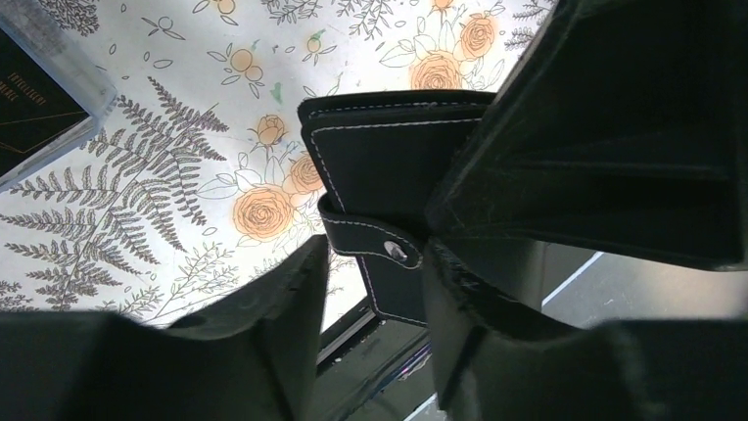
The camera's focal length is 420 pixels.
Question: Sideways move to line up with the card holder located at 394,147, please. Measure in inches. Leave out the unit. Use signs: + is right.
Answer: +0.3

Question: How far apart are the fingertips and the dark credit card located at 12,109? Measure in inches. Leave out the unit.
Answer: 6.3

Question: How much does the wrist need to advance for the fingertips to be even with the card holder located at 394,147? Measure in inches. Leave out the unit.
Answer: 0.4

